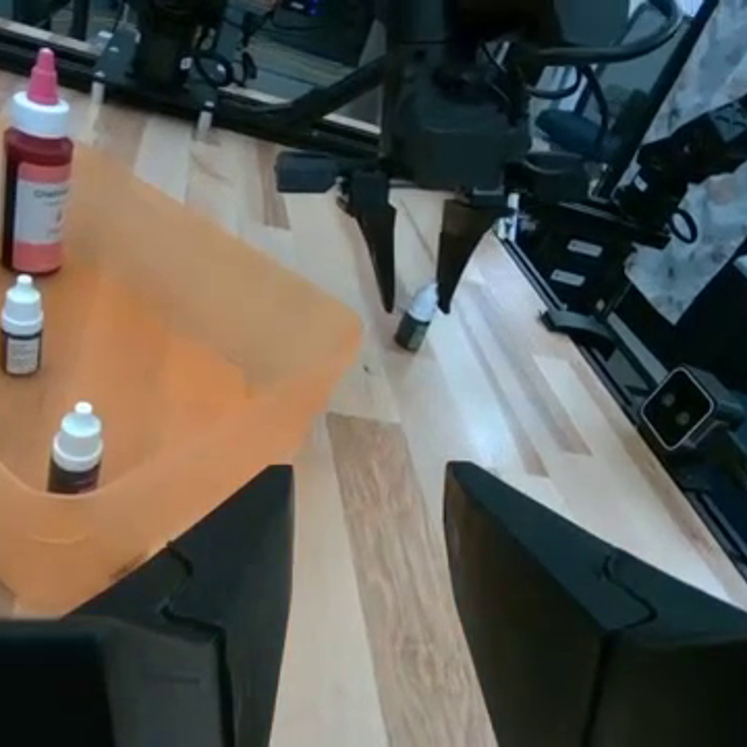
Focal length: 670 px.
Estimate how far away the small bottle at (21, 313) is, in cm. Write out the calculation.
Physical size ≈ 4.9 cm
Endpoints: (21, 274), (21, 374)
Apparent size = 374 − 274 = 100 px
Distance = focal length × physical size / apparent size = 670 × 4.9 / 100 = 32.8 cm
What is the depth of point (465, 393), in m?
0.440
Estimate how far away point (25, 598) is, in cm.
23.7
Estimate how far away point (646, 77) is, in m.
3.331
